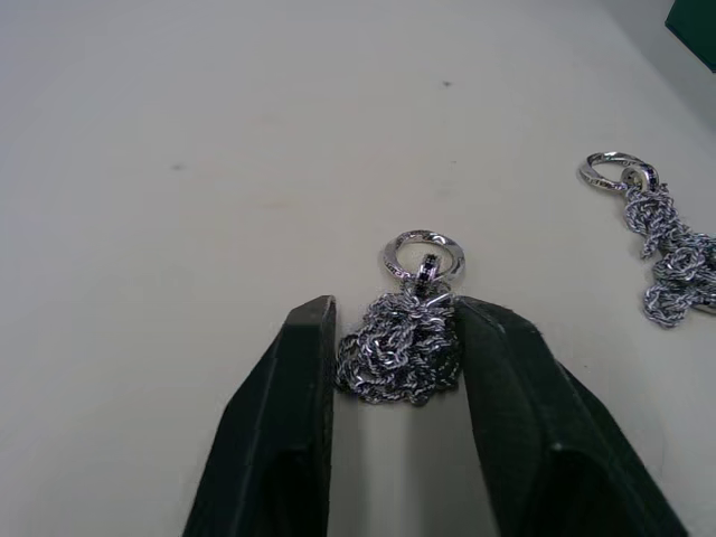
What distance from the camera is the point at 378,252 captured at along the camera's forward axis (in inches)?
5.05

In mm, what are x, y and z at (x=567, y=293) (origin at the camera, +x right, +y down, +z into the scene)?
(58, 7, 121)

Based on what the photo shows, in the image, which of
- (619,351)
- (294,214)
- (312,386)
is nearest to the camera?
(312,386)

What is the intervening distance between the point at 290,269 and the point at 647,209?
4.15 inches

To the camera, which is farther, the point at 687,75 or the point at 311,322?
the point at 687,75

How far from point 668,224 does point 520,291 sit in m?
0.046

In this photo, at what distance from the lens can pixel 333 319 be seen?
10.6cm

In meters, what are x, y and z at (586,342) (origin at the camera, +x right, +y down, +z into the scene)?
(0.058, 0.019, 0.111)

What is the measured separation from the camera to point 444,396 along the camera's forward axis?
10.0cm

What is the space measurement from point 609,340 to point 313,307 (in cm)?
7.7

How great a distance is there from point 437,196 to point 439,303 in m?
0.046

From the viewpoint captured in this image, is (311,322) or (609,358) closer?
(311,322)

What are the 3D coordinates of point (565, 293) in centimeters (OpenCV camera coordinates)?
(5.7, 0.7, 12.1)

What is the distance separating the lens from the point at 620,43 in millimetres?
192

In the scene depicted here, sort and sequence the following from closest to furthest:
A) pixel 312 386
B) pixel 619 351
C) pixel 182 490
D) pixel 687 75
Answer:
pixel 312 386
pixel 182 490
pixel 619 351
pixel 687 75

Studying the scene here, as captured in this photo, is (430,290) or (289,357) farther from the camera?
(430,290)

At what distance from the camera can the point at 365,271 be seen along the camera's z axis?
124mm

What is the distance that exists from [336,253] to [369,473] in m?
0.061

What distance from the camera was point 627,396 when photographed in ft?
0.332

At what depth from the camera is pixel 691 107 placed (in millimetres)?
159

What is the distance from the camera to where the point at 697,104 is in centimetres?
16.0

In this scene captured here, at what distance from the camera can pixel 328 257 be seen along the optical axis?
12.8cm

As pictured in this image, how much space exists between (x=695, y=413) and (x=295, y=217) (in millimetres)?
114
